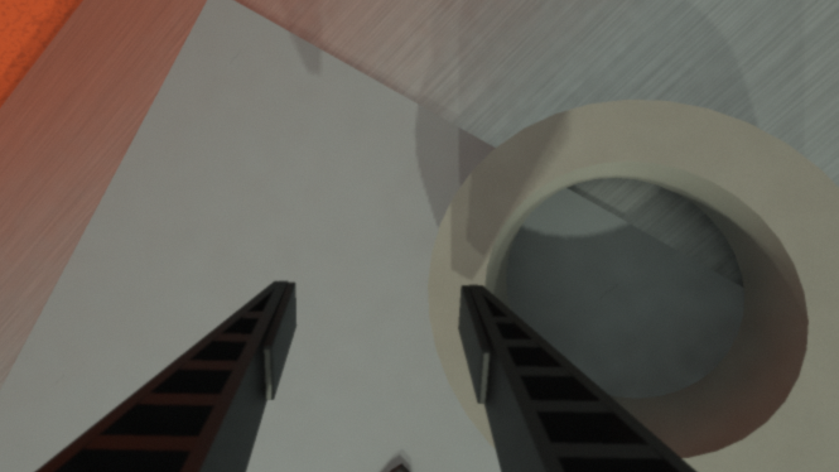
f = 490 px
From the fingertips, the distance to the roll of tape at pixel (x=777, y=246) comes to 10.2 cm.
The lateral correction needed for the spot at (x=120, y=356) is to the left.
For the jaws to point directly at the spot at (x=120, y=356), the camera frame direction is down.
